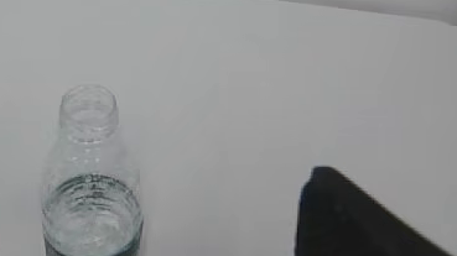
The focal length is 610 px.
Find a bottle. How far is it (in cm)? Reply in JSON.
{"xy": [92, 212], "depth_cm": 33.3}
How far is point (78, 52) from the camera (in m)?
0.58
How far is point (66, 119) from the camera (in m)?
0.31
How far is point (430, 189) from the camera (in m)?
0.48
